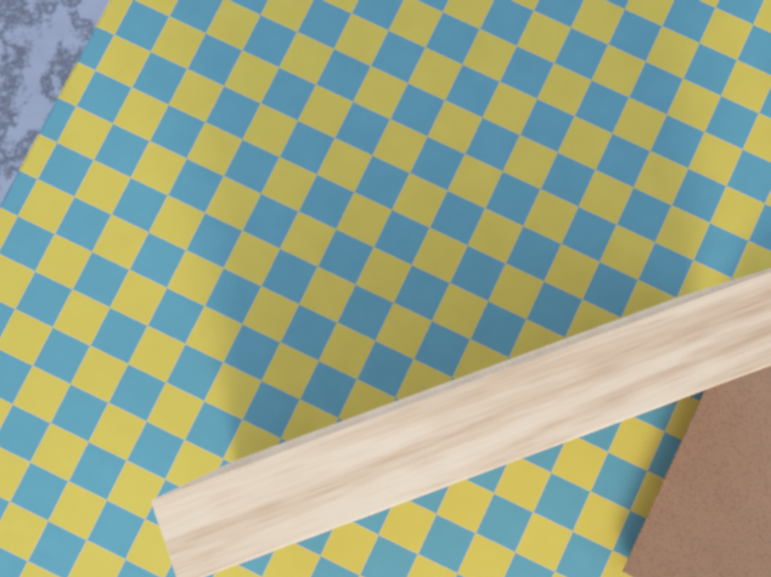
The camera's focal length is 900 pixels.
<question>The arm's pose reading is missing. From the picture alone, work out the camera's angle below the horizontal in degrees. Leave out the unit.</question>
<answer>83</answer>
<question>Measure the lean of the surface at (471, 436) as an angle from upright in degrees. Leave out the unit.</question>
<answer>90</answer>
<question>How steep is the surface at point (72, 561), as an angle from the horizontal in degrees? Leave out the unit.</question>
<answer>0</answer>
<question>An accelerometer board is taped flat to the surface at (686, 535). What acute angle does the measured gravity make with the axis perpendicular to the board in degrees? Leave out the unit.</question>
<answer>38</answer>
